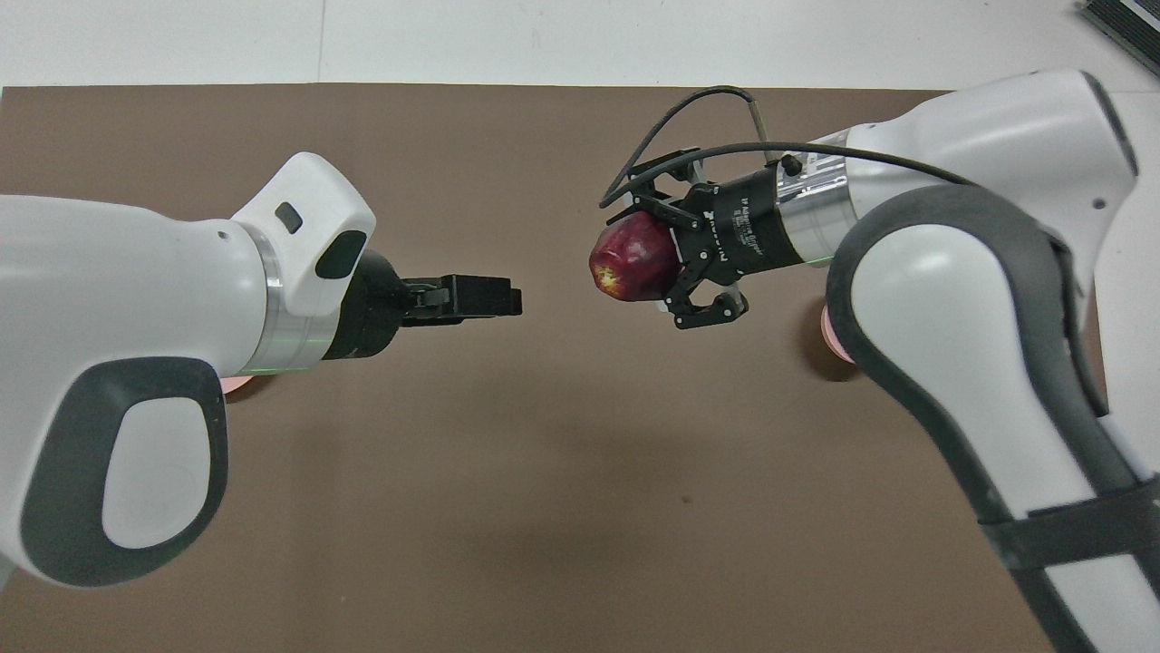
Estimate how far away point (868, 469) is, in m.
0.856
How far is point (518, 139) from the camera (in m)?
0.925
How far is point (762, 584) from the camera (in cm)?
83.6
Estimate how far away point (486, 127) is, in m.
0.926
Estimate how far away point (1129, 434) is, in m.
0.863
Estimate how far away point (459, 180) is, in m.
0.912
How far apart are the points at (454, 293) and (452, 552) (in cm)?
53.7
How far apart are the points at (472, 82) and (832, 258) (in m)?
0.748
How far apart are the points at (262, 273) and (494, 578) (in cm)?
61.8
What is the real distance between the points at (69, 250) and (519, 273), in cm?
64.6
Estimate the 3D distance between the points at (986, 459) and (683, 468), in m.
0.594
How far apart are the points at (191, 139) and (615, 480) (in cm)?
79.9
